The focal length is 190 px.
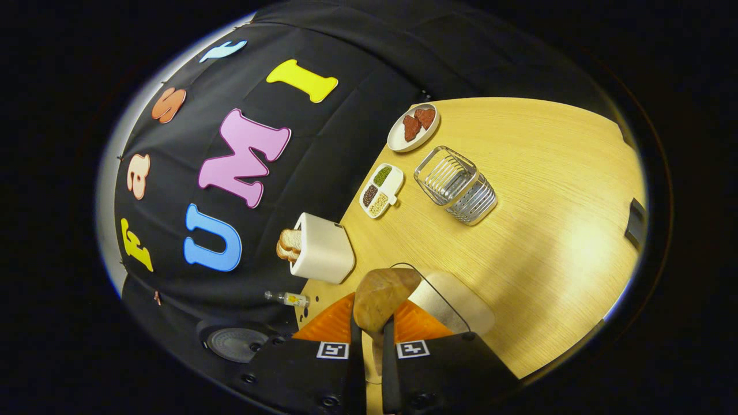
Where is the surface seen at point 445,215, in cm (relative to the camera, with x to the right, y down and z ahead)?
(13.5, 0.6, 31.4)

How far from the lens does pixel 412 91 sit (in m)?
0.702

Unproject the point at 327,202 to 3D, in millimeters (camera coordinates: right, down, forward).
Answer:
(-174, -47, 726)

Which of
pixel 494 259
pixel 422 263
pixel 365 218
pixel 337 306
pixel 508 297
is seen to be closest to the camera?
pixel 337 306

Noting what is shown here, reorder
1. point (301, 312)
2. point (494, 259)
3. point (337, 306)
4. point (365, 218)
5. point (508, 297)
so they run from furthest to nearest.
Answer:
1. point (301, 312)
2. point (365, 218)
3. point (494, 259)
4. point (508, 297)
5. point (337, 306)

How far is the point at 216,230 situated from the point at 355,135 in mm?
733

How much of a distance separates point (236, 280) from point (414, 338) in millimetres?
948

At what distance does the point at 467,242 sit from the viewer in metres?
0.258

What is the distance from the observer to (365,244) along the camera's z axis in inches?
19.28

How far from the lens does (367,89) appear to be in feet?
2.043

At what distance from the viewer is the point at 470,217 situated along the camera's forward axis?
242 mm

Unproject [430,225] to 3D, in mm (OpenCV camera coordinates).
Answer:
(113, 27, 336)

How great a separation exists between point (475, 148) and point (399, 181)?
0.209 m

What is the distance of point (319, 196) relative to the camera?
0.705 m

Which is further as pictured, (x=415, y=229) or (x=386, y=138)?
(x=386, y=138)

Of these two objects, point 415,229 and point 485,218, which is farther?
point 415,229

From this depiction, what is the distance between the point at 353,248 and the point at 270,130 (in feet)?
1.844

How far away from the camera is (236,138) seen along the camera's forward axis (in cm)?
49.2

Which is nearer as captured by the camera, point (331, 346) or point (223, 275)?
point (331, 346)

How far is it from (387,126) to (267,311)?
1.211m

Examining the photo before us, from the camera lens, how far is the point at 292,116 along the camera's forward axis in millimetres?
555

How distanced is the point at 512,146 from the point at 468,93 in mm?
651

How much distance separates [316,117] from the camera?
595 millimetres
